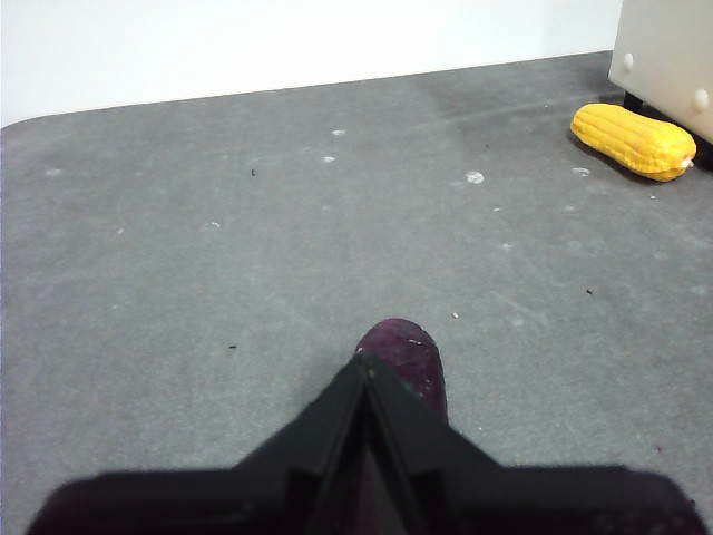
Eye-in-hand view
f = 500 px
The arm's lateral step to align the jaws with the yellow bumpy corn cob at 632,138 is 8.6 inches to the right.
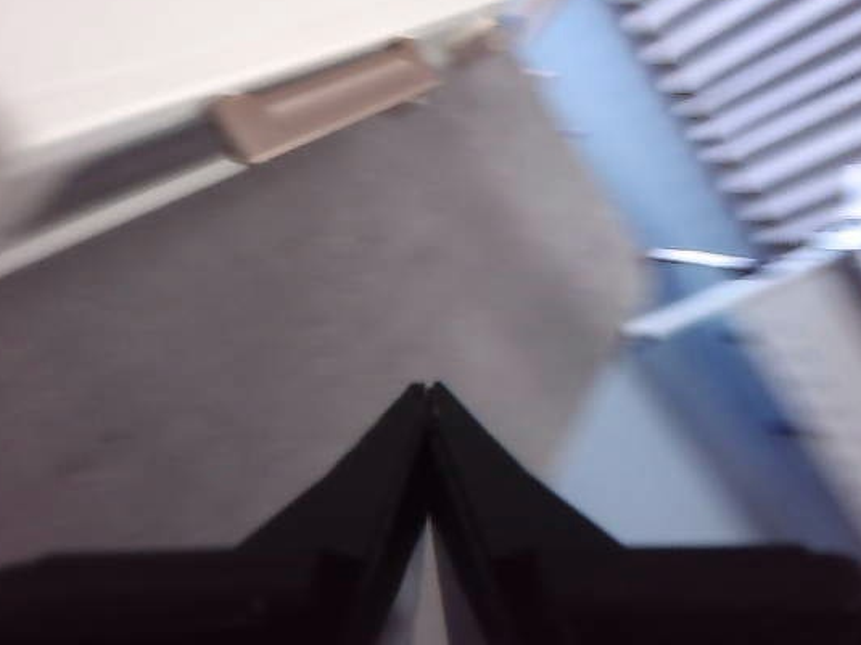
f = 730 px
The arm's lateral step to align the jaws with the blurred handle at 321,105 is 1.7 inches to the left.
